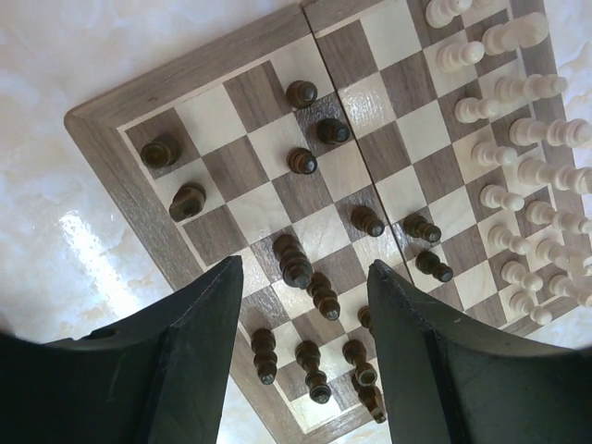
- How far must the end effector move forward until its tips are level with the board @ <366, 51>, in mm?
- About 130 mm.
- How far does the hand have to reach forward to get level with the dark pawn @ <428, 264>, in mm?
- About 54 mm.
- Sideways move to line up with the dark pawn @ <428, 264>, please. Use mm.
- 84 mm right.
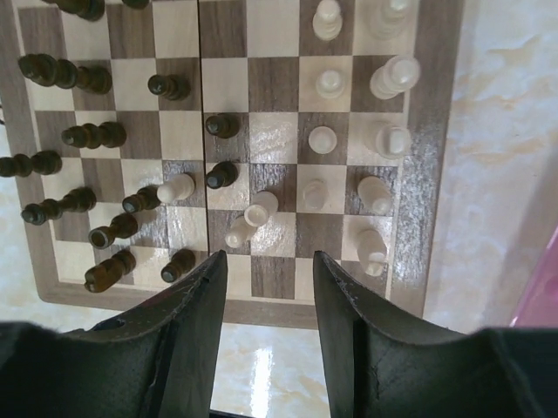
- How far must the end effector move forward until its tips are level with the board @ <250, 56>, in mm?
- About 115 mm.
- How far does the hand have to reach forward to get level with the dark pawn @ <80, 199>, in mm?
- About 71 mm.
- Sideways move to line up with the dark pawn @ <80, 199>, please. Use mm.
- 128 mm left.
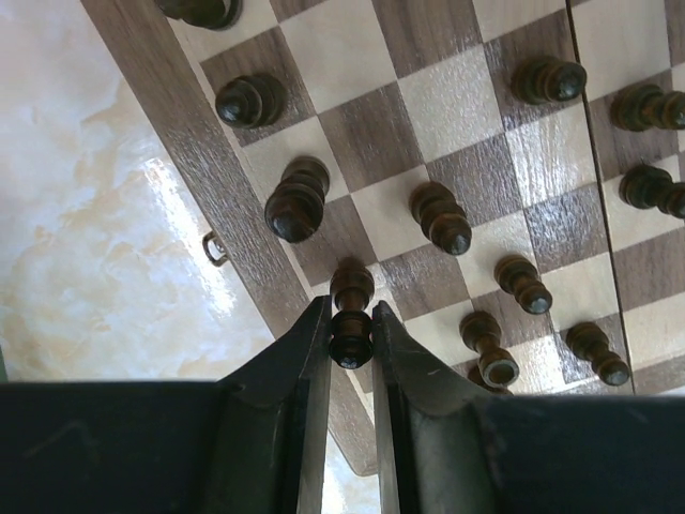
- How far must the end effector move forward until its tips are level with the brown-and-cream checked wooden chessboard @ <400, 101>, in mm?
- About 53 mm.
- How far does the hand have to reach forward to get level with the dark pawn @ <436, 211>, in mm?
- About 16 mm.
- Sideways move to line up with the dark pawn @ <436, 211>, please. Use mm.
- 27 mm right.
